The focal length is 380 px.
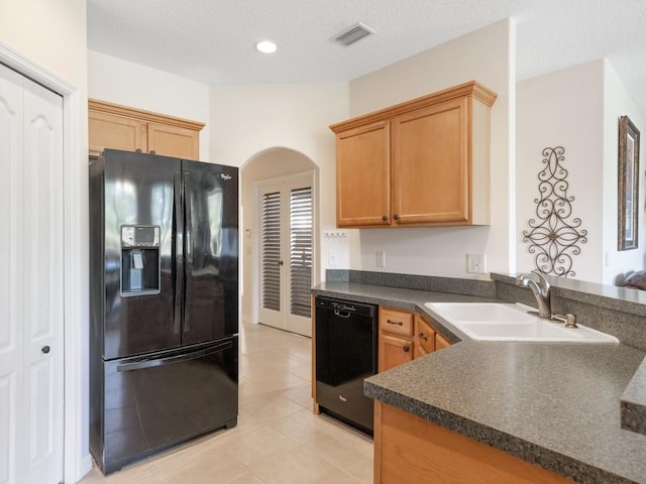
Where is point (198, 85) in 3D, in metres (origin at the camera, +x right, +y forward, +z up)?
(-1.15, 3.49, 1.44)

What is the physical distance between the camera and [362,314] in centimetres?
252

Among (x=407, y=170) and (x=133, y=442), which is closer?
(x=133, y=442)

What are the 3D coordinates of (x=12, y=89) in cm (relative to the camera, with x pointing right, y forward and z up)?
(-142, 173, 70)

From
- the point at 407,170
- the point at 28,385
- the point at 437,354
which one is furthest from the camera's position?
the point at 407,170

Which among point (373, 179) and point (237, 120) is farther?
point (237, 120)

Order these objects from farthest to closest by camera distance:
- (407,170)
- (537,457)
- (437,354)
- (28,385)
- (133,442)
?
(407,170) → (133,442) → (28,385) → (437,354) → (537,457)

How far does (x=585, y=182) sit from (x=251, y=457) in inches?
126

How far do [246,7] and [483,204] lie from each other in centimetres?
194

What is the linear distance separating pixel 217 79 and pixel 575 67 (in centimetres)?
302

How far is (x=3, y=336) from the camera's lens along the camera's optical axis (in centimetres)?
171

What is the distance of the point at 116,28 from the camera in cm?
256

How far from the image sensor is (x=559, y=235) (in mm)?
3170

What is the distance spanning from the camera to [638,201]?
4.00 meters

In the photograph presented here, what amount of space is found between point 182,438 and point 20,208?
161 cm

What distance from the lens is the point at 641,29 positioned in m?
2.55

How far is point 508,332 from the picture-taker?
6.17ft

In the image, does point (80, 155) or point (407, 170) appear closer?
point (80, 155)

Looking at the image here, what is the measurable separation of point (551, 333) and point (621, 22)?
2.20 metres

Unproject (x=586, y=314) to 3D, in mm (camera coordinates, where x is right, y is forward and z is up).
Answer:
(1132, 1624, -309)

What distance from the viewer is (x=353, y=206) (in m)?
2.98

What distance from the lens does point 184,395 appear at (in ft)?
7.79

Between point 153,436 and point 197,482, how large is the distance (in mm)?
403
